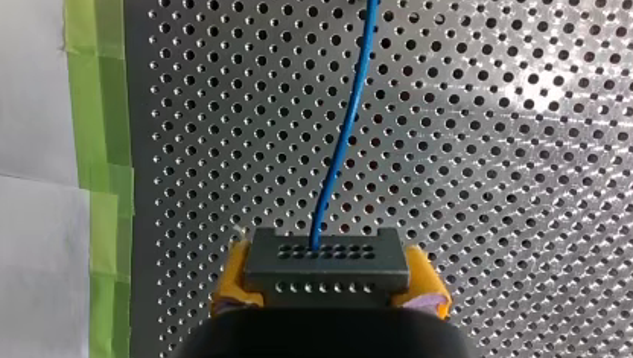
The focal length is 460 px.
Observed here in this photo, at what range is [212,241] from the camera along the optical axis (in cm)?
42.5

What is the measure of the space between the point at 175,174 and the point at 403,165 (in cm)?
20.2

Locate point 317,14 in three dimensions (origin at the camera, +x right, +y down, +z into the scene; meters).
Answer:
(0.001, -0.136, 0.384)

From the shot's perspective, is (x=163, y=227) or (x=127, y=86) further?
(x=163, y=227)

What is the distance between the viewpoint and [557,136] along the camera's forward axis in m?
0.380

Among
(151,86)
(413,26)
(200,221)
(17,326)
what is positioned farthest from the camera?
(17,326)

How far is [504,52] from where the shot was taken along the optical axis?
0.368m

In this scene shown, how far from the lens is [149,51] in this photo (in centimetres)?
38.7

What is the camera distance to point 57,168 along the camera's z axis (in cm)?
41.8

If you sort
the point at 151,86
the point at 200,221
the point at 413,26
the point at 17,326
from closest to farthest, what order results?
the point at 413,26, the point at 151,86, the point at 200,221, the point at 17,326

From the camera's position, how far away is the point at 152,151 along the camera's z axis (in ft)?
1.337

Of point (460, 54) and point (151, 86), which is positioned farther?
point (151, 86)

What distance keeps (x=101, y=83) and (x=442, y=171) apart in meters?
0.302

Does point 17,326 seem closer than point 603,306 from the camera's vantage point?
No

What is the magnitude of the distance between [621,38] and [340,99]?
0.224 metres

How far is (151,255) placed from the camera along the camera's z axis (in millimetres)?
432

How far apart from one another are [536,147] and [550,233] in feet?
0.261

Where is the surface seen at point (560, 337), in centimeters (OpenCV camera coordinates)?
(22.9, 14.9, 42.6)

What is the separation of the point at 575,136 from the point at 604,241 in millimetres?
99

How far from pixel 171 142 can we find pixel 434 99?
0.228m

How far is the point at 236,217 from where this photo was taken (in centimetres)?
42.1

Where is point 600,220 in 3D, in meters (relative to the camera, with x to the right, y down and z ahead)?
(0.245, 0.036, 0.394)

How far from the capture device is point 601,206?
392 millimetres
